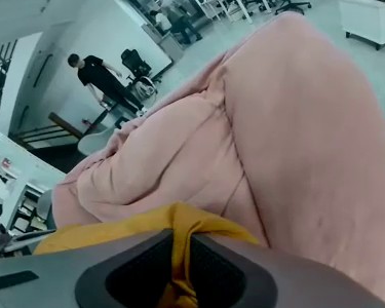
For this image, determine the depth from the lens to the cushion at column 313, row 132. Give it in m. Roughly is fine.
0.11 m
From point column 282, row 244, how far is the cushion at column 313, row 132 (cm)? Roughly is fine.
16 cm
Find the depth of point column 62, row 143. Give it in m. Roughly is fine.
3.86 m
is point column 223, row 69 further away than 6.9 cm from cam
yes
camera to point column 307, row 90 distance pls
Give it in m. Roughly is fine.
0.11 m
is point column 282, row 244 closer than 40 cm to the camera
yes
